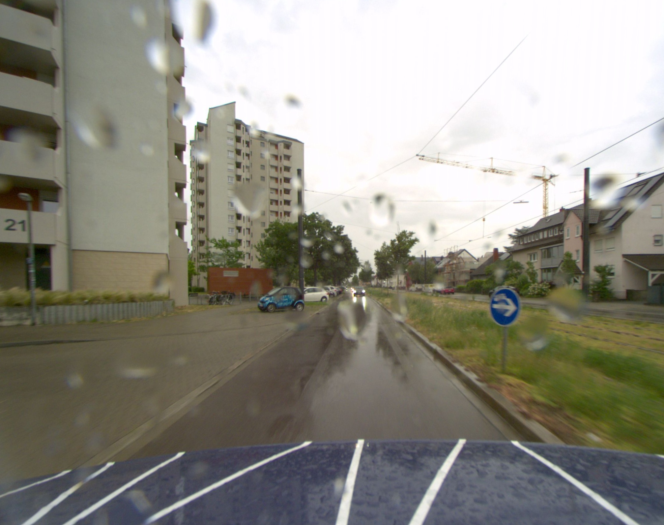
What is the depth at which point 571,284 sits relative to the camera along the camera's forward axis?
27516mm

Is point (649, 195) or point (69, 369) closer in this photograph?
point (69, 369)

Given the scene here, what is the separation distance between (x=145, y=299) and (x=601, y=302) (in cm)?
3182

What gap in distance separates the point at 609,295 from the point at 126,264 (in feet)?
124

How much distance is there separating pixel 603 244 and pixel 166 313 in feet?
125

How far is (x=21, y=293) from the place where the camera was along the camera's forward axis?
12.7 m

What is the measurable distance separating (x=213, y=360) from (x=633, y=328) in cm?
1468

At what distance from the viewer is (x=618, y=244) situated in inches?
1028

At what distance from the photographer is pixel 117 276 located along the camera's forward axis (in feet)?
53.3

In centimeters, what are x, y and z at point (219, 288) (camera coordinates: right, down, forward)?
(-1331, 324, 3765)

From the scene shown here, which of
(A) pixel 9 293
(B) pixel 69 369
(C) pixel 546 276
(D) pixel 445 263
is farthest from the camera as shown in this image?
(D) pixel 445 263

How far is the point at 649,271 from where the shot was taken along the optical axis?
22.9 m

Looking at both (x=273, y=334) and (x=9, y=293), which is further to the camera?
(x=9, y=293)

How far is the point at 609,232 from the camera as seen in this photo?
87.4ft

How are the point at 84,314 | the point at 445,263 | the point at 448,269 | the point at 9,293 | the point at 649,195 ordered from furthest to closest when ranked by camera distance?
the point at 445,263
the point at 448,269
the point at 649,195
the point at 9,293
the point at 84,314

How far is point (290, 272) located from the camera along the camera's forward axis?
4347 centimetres

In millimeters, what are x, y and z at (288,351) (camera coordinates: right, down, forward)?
(-1097, 2325, 7784)

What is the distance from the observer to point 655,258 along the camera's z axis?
81.4 feet

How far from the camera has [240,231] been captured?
68188mm

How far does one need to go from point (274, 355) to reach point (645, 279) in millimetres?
35471

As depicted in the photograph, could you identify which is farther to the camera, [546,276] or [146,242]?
[546,276]

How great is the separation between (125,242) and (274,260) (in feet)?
63.2

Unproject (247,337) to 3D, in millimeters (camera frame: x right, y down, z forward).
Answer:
(-2688, 2477, 9977)
